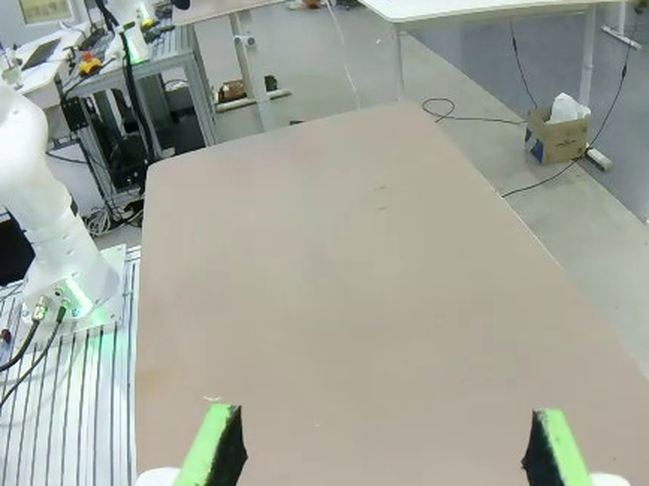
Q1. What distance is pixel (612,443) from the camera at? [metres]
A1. Approximately 0.493 metres.

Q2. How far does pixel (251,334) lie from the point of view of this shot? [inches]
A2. Approximately 27.9 inches.

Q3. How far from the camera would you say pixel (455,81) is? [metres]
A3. Approximately 3.352 metres.

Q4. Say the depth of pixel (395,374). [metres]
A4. Approximately 0.622 metres.

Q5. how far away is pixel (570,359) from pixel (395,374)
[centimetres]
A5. Approximately 21.6 centimetres.

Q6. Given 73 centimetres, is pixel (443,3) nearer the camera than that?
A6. No.

